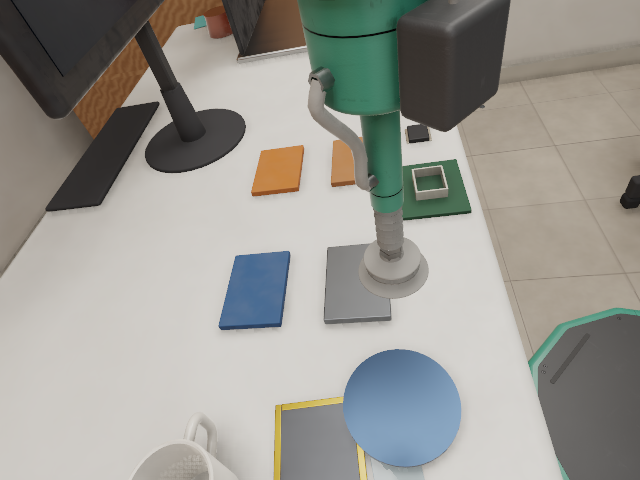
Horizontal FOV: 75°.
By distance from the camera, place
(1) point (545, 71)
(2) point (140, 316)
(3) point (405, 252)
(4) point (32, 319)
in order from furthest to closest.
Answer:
1. (1) point (545, 71)
2. (4) point (32, 319)
3. (2) point (140, 316)
4. (3) point (405, 252)

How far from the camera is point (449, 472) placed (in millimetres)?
417

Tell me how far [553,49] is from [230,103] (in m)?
1.862

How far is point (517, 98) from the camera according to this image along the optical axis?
6.902ft

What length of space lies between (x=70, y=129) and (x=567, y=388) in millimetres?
2582

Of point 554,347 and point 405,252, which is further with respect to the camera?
point 554,347

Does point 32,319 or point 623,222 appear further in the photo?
point 623,222

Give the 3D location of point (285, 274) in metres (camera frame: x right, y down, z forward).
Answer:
(-0.051, 0.051, 0.617)

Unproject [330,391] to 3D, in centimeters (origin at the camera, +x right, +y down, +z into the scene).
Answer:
(1.3, 18.2, 49.7)

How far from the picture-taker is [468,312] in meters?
0.530

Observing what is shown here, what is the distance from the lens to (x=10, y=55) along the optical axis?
0.472 metres

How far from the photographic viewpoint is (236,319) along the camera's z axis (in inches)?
22.81

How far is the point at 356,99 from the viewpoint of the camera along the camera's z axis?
154 millimetres

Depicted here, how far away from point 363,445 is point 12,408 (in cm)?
48.5

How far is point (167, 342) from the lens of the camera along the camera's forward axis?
0.591 m

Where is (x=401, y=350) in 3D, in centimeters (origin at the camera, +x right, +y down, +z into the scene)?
(9.9, 13.5, 50.5)

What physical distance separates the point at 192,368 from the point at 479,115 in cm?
196.6

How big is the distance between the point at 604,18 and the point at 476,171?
1.028 metres

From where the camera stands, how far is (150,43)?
2.558 ft

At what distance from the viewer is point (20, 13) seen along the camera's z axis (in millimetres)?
476

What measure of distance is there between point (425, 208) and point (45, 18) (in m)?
0.571

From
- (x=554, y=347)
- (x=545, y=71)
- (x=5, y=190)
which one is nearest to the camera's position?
(x=554, y=347)

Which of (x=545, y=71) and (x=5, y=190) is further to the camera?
(x=545, y=71)
